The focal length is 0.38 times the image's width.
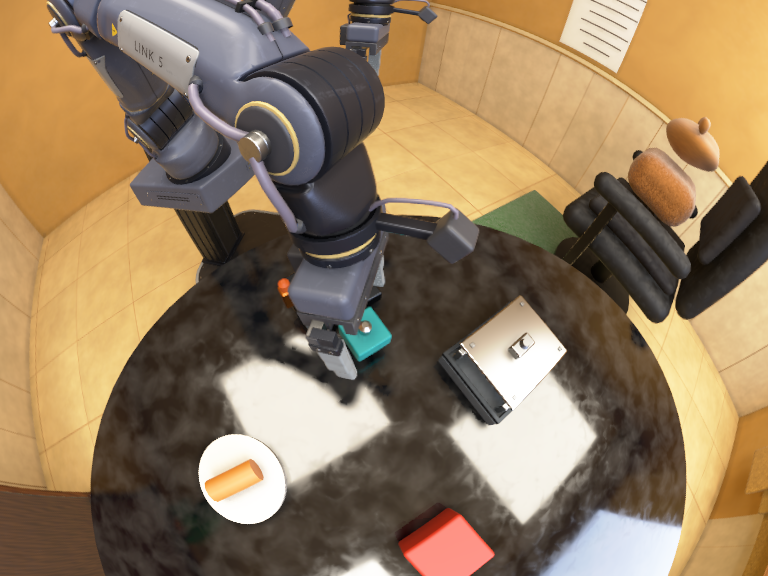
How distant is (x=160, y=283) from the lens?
125.7 centimetres

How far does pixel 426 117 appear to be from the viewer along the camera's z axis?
2.295m

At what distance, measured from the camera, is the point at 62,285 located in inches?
45.35

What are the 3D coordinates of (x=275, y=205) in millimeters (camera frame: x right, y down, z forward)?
(-55, -42, 140)

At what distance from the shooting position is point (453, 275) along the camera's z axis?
0.475 meters

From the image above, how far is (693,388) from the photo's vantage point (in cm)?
115.8

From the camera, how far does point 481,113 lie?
7.863ft

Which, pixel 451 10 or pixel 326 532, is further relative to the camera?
pixel 451 10

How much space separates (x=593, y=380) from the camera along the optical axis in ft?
1.291

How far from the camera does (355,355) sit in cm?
36.0

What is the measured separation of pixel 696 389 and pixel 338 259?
8.417ft

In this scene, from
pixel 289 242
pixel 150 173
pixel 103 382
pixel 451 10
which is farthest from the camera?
pixel 451 10

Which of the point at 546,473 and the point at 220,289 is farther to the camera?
the point at 220,289

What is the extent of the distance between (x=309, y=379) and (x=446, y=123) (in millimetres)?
2547

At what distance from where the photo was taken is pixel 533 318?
1.246 ft

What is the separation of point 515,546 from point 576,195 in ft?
8.060

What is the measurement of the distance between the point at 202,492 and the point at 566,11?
2.874 metres

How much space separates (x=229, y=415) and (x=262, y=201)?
5.002 ft

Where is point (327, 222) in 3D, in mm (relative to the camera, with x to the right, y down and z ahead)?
(-33, -38, 166)

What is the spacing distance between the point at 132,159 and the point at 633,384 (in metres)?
3.068

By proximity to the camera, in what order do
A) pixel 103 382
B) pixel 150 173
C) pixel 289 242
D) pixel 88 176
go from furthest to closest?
pixel 88 176
pixel 103 382
pixel 150 173
pixel 289 242

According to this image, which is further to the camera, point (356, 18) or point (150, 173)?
point (150, 173)

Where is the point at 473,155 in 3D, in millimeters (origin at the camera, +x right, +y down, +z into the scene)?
(685, -1014, 2032)
